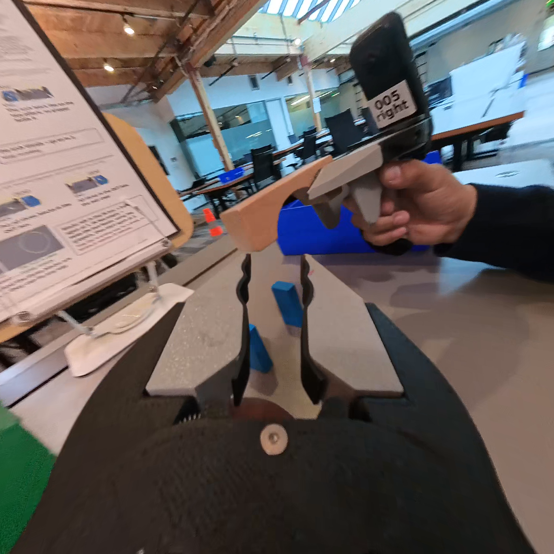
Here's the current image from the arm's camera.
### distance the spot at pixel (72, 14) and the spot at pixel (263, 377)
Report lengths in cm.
It's about 586.0 cm.

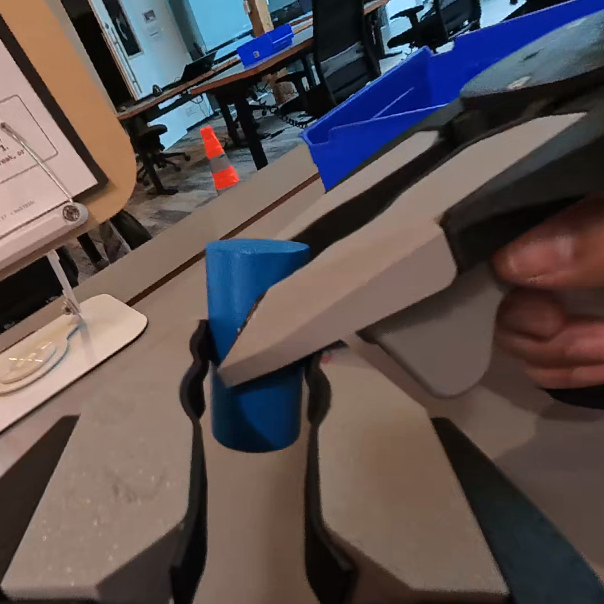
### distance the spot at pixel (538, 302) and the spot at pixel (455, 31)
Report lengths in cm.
It's about 422.3 cm.

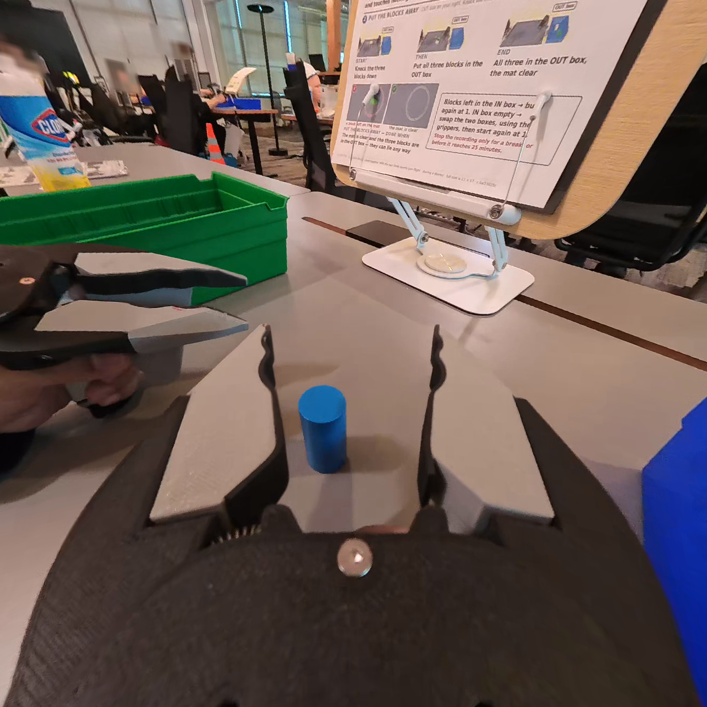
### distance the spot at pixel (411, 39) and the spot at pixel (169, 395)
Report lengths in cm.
It's about 42.4 cm.

